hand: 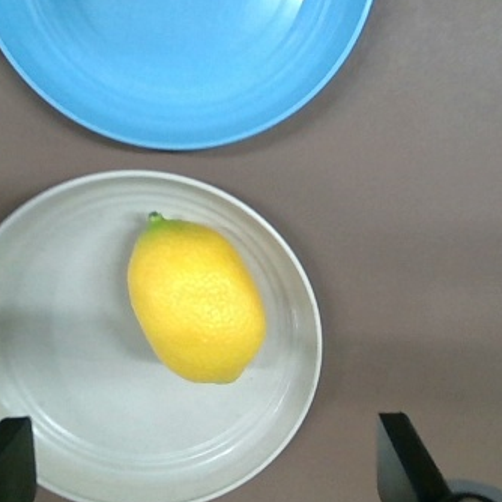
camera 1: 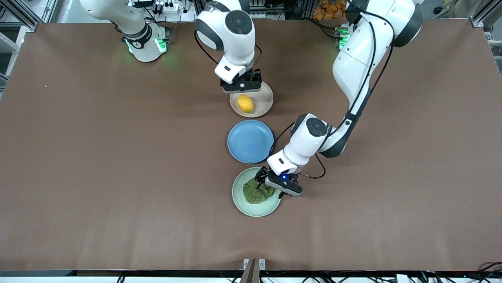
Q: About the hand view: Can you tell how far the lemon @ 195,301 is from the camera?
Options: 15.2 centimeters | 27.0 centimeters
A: 27.0 centimeters
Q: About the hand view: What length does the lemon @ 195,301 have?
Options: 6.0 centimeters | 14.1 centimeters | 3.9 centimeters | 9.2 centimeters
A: 9.2 centimeters
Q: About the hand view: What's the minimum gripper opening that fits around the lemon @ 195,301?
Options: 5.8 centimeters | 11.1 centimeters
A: 5.8 centimeters
